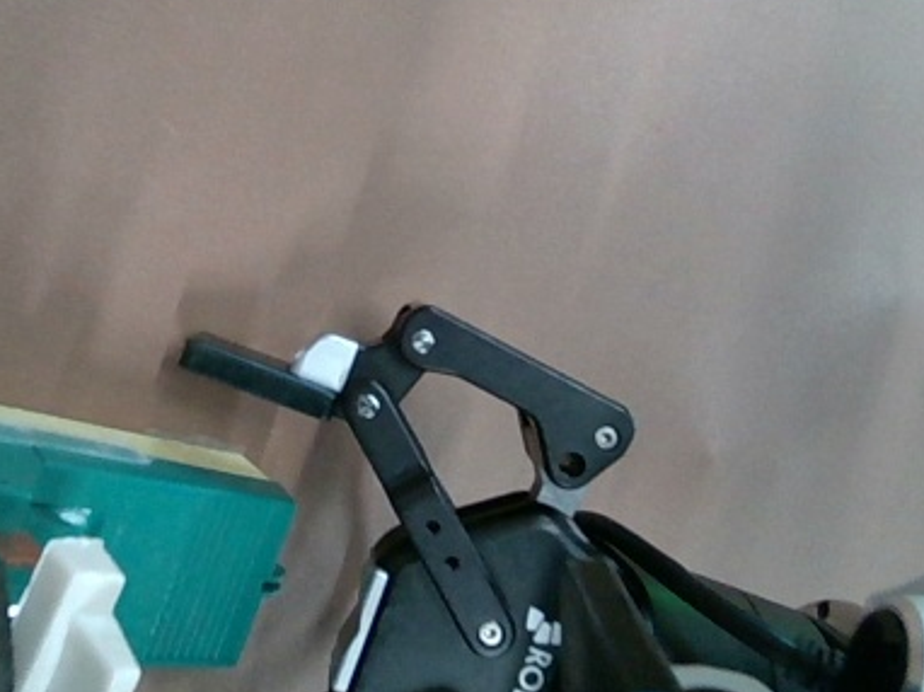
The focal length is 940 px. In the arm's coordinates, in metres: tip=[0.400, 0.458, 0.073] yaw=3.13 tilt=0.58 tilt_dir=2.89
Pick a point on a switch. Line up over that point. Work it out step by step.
Switch: at (61, 671)
Where the gripper would land: (164, 456)
Error right in the picture: about -0.040 m
Error up in the picture: about 0.000 m
Picture right, in the arm's axes = (cos(yaw), sin(yaw)) = (cos(3.13), sin(3.13)) = (-1.000, 0.012)
Picture up, in the arm's axes = (-sin(yaw), cos(yaw)) = (-0.012, -1.000)
Move = error right * picture right + error up * picture up = -0.040 * (-1.000, 0.012) + 0.000 * (-0.012, -1.000) = (0.040, 0.000) m
New position = tip + move = (0.400, 0.458) + (0.040, 0.000) = (0.440, 0.458) m
Distance to move = sqrt(0.040^2 + 0.000^2) = 0.040 m
Lined up before the move (within 0.02 m)? 0.040 >= 0.02, so no
